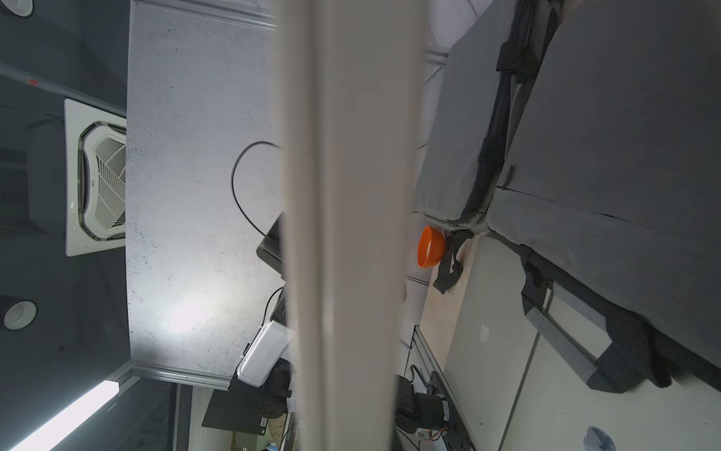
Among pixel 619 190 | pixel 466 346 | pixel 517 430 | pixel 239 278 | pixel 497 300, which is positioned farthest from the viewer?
pixel 239 278

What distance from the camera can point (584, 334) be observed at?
0.284 meters

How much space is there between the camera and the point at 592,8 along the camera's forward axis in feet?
1.040

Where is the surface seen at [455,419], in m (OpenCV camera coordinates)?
(0.176, 0.334, 0.484)

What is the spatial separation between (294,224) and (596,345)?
348 mm

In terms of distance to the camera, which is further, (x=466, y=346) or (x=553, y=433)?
(x=466, y=346)

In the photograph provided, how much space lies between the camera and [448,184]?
1.735 feet

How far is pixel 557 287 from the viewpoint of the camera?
32.4 cm

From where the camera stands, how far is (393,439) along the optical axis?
73 mm

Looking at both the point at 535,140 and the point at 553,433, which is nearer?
the point at 553,433

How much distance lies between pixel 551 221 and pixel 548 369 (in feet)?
0.535

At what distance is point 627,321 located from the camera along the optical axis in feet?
0.706

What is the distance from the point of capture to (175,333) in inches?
28.69

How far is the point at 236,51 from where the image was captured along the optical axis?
0.657m

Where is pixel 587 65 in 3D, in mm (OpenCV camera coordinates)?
(246, -162, 307)

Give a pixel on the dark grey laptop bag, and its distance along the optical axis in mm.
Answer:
(631, 154), 243 mm

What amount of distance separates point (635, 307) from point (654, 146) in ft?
0.401

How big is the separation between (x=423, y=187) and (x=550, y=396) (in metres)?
0.447
